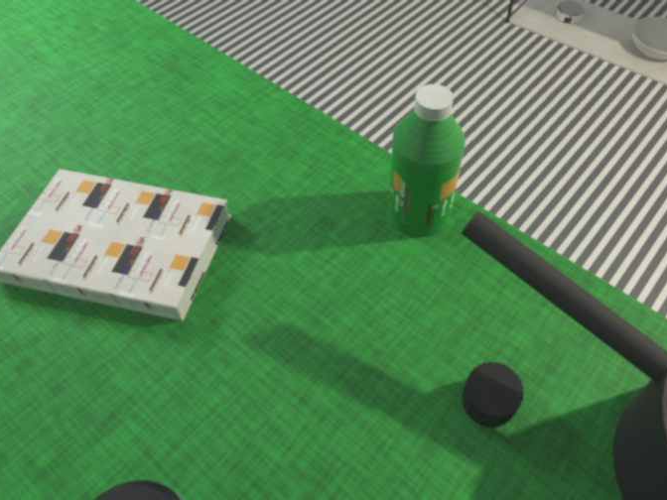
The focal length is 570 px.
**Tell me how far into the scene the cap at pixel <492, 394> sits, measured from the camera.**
about 0.431m

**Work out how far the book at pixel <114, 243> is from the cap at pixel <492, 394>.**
about 0.359m

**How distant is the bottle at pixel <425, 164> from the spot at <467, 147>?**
about 1.099m

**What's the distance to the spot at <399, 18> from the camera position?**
about 1.855m

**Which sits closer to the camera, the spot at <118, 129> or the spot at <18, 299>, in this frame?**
the spot at <18, 299>

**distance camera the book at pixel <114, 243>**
about 0.533m

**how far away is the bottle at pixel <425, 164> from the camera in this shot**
about 0.468m

